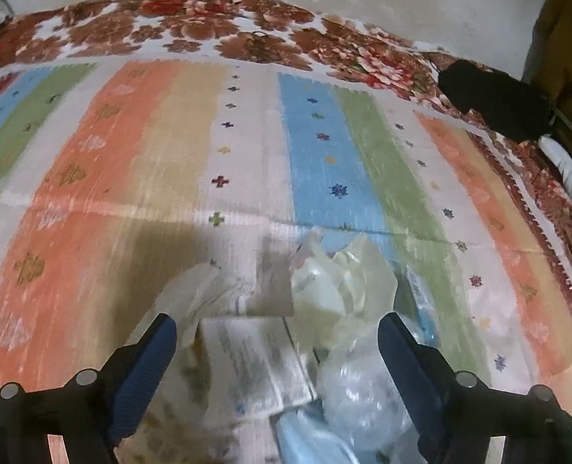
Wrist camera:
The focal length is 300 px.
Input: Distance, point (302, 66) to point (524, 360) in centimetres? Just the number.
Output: 70.3
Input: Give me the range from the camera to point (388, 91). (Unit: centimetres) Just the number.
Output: 66.1
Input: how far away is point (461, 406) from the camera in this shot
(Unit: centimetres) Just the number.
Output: 6.0
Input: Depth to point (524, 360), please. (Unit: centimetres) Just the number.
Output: 28.4
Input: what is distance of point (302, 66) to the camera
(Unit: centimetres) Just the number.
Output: 61.6
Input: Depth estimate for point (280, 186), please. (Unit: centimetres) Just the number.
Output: 35.7
